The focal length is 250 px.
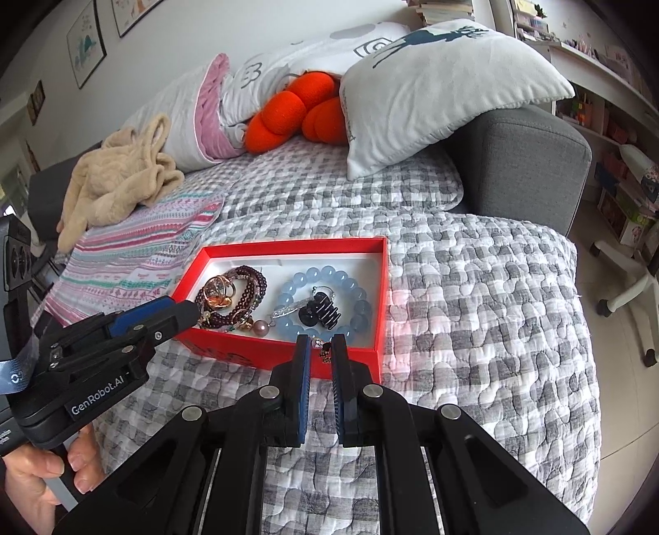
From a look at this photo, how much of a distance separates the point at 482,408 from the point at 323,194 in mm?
367

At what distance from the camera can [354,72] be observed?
37.2cm

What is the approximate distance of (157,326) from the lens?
0.127 metres

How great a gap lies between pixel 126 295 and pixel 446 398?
21.84 inches

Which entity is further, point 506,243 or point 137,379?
point 506,243

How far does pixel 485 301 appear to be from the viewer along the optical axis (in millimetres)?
189

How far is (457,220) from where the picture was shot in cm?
27.1

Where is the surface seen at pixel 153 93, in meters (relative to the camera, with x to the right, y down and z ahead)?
(-0.816, -0.896, 0.769)

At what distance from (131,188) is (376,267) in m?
0.826

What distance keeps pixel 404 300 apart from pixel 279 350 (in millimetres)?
118

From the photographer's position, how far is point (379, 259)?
7.48 inches

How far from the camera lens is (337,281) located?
0.617ft

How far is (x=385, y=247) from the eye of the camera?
17.7 centimetres

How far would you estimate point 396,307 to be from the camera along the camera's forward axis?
0.211 metres

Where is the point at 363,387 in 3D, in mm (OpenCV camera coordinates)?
(13, 36, 76)

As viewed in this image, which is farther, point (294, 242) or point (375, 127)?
point (375, 127)

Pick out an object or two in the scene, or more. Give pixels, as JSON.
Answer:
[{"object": "small beaded charm", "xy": [322, 350]}]

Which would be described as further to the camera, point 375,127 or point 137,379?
point 375,127
